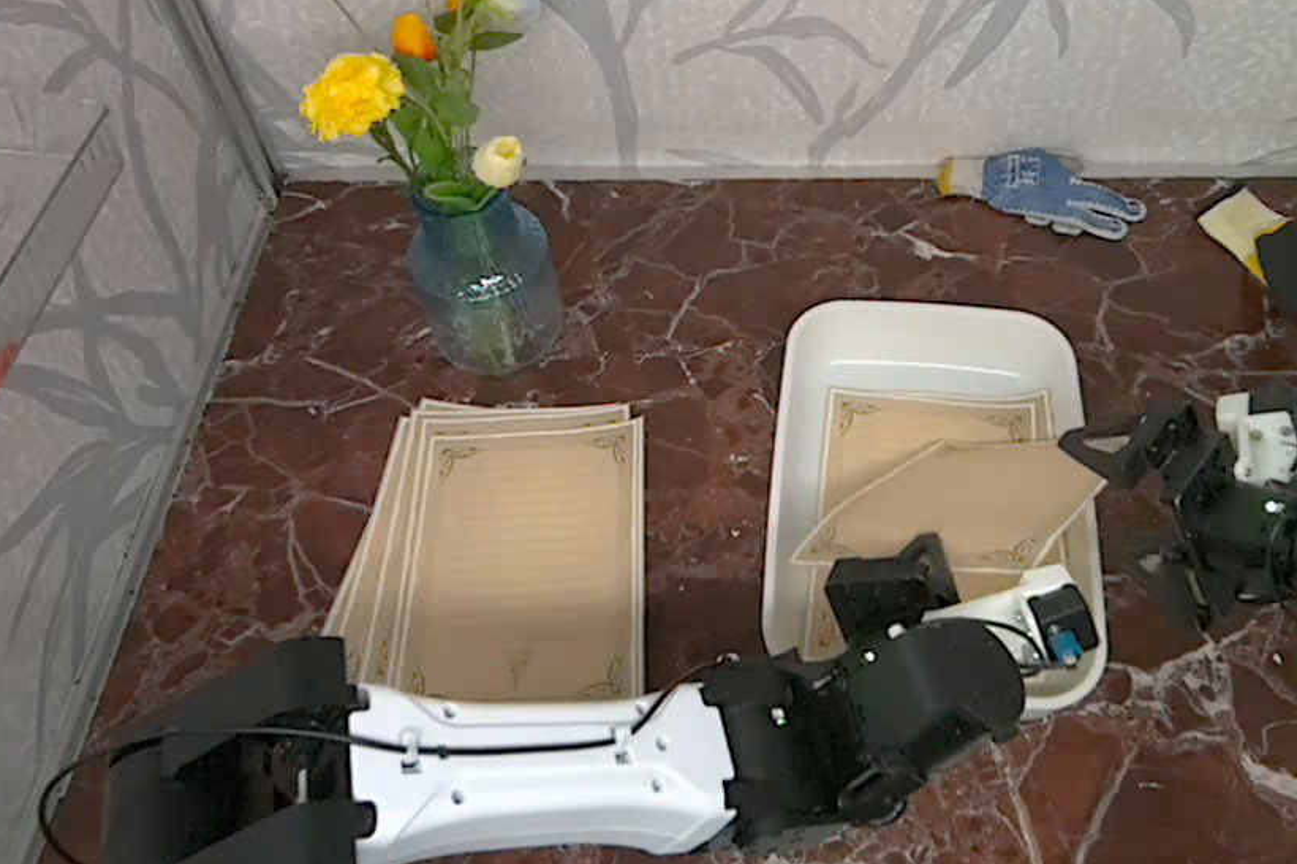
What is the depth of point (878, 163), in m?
1.275
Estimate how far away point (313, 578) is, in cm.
94.8
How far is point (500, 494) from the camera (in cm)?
99.4
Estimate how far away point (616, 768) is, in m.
0.506
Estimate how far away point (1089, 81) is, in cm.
119.4
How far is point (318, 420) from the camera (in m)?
1.044
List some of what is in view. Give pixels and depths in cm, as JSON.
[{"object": "blue dotted work glove", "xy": [1022, 182], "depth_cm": 120.3}, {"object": "glass vase with flowers", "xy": [489, 288], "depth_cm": 99.7}]
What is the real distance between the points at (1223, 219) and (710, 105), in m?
0.538
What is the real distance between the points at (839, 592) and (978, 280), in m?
0.521
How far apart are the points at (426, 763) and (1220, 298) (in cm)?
91.3
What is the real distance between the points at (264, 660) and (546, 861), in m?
0.440
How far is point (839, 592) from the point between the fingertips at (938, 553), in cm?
11.3
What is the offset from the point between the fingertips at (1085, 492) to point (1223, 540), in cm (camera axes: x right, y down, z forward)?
5.2, 0.9, -10.3
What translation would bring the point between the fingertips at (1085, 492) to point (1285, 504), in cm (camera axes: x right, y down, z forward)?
8.1, -1.6, -11.9
